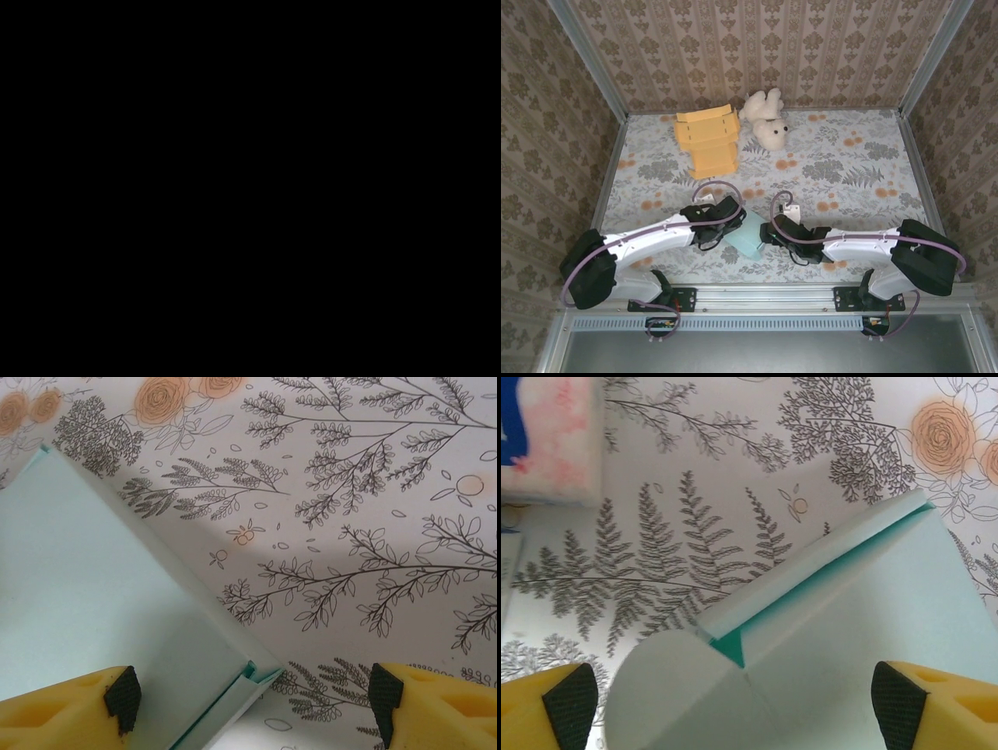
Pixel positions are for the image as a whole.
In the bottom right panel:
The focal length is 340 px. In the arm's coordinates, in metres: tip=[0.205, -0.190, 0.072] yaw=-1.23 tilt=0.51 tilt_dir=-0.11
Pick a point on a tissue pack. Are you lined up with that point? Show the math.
Tissue pack: pixel (523, 426)
Where the gripper would land: (702, 633)
Error right in the picture ≈ -0.064 m
Error up in the picture ≈ 0.080 m
Picture right, in the arm's axes = (cos(yaw), sin(yaw)) = (cos(-1.23), sin(-1.23)) = (0.334, -0.942)
Picture up, in the arm's axes = (-sin(yaw), cos(yaw)) = (0.942, 0.334)
Move = error right × picture right + error up × picture up = -0.064 × (0.334, -0.942) + 0.080 × (0.942, 0.334) = (0.054, 0.087) m
New position = tip + move = (0.205, -0.190) + (0.054, 0.087) = (0.259, -0.103) m
Distance to move = √(0.054² + 0.087²) = 0.102 m
Lined up (within 0.02 m)? 0.102 ≥ 0.02, so no
